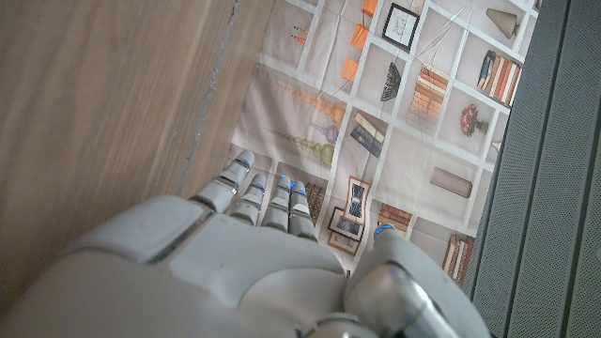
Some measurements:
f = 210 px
Question: What's the camera depth reading for the point at (541,206)?
[1] 2.198 m
[2] 1.071 m
[3] 1.534 m
[4] 0.748 m
Answer: 2

Question: What's the camera depth reading for the point at (526,228)?
[1] 0.555 m
[2] 1.087 m
[3] 0.284 m
Answer: 2

Question: What's the camera depth reading for the point at (417,183)?
[1] 0.989 m
[2] 1.547 m
[3] 0.632 m
[4] 0.404 m
Answer: 3

Question: What's the camera depth reading for the point at (262,163)?
[1] 2.766 m
[2] 0.946 m
[3] 1.618 m
[4] 0.553 m
Answer: 4

Question: What's the camera depth reading for the point at (367,229)?
[1] 0.600 m
[2] 2.858 m
[3] 1.309 m
Answer: 1

